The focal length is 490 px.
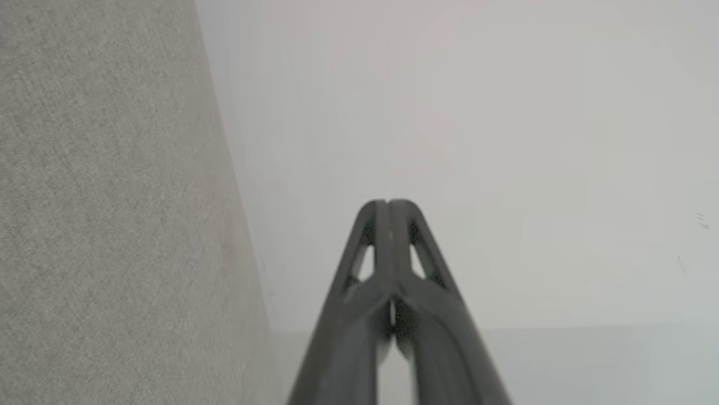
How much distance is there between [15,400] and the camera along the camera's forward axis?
202 mm

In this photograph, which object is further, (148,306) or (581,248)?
(581,248)

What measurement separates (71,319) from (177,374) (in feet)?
0.390

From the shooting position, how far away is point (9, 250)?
194mm

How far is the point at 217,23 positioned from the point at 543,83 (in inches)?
15.16

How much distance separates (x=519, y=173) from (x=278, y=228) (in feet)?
1.169

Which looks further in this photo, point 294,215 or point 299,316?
point 299,316

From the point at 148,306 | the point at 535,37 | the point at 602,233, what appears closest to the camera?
the point at 148,306

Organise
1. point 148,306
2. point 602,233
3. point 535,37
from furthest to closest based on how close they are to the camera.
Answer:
1. point 602,233
2. point 535,37
3. point 148,306

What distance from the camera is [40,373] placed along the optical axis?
21.5cm

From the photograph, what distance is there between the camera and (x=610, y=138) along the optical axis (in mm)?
588

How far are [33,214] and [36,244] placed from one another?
12mm

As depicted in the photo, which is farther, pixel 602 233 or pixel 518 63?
pixel 602 233

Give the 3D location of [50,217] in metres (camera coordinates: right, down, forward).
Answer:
(-0.128, 0.006, 0.214)

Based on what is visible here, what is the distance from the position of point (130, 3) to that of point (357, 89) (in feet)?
1.141

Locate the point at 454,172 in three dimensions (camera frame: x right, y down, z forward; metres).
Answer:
(0.124, -0.040, 0.646)

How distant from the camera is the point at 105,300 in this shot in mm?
256

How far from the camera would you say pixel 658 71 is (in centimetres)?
52.7

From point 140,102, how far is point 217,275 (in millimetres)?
171

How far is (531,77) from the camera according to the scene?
55.3 cm

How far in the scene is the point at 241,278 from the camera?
493 millimetres

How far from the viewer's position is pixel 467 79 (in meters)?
0.564

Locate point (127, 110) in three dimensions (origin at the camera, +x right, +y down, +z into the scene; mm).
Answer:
(-125, -50, 269)
